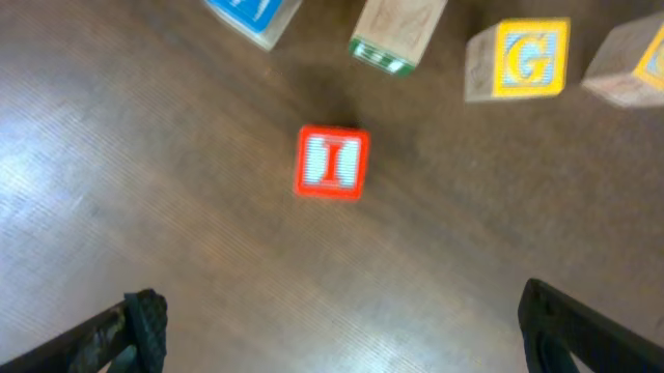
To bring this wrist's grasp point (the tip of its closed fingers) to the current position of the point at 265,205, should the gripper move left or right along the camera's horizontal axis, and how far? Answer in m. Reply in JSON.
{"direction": "left", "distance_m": 0.035}

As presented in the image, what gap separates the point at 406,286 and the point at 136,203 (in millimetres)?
156

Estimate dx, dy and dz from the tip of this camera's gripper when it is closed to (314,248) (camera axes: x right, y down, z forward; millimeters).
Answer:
(-9, 0, 92)

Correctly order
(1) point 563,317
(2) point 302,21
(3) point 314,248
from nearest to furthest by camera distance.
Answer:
(1) point 563,317 → (2) point 302,21 → (3) point 314,248

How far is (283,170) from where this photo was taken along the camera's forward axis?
0.18m

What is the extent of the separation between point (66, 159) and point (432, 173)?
0.19 metres

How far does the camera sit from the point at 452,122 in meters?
0.18

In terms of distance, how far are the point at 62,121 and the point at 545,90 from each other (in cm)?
23.3

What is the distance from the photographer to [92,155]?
0.17 metres

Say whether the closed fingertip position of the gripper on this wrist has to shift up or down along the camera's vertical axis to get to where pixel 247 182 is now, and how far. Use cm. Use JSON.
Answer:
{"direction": "up", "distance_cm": 3.6}

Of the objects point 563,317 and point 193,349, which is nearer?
point 563,317

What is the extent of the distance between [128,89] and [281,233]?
108mm

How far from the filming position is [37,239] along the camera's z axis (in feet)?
0.60

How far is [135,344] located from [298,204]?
0.11m

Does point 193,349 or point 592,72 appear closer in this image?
point 592,72

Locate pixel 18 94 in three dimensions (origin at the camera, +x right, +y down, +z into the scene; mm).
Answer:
(-159, -47, 169)

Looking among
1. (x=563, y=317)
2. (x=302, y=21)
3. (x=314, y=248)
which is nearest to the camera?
(x=563, y=317)

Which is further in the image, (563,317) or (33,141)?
(33,141)

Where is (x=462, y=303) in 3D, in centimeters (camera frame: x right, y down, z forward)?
(7.6, 6.8, 19.6)

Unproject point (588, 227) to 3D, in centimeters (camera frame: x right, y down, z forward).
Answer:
(14.6, 2.3, 19.1)

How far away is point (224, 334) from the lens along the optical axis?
0.20 metres

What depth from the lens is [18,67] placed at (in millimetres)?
166

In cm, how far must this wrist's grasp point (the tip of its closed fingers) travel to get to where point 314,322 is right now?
11.1

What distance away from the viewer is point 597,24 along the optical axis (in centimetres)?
17.2

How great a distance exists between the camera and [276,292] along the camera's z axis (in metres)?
0.19

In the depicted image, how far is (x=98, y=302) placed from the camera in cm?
19.0

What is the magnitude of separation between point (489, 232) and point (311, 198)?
0.333 ft
